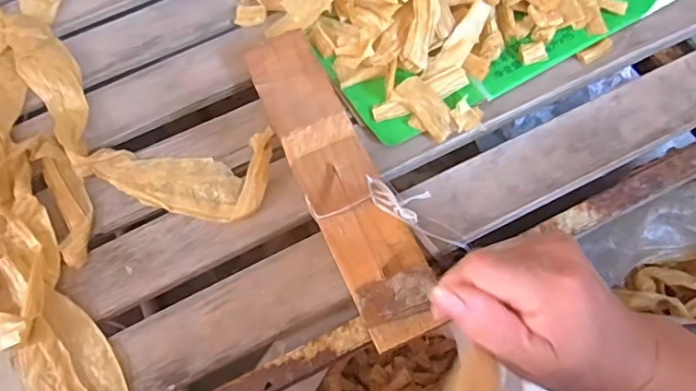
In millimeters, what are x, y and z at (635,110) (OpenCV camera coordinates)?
(241, -72, 440)

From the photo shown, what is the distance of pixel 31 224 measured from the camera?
0.416m

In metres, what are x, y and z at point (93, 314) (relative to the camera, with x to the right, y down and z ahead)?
(-0.194, 0.091, 0.400)

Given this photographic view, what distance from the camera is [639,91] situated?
17.44 inches

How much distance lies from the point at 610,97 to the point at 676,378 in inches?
10.15

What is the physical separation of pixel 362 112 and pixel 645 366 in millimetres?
276

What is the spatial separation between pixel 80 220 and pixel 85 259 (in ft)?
0.108

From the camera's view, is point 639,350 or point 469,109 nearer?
point 639,350

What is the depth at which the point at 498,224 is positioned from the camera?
0.408 meters

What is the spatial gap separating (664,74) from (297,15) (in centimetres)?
32.0

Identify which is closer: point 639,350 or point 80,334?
point 639,350

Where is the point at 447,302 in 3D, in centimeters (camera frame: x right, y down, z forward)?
(4.8, 5.1, 25.2)

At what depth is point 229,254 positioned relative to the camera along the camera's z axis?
0.415 metres

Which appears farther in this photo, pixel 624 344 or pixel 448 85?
pixel 448 85

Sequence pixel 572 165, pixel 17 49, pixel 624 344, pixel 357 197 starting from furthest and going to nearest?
pixel 17 49 → pixel 572 165 → pixel 357 197 → pixel 624 344

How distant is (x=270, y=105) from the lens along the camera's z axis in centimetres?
43.6

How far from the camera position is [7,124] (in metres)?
0.466

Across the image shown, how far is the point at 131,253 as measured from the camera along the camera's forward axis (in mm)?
422

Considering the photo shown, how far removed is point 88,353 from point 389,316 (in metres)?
0.227

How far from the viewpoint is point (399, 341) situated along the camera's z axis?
0.359 m

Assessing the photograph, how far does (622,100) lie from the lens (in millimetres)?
441

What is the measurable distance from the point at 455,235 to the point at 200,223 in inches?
7.96

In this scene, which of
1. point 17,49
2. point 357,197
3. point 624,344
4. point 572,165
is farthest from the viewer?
point 17,49
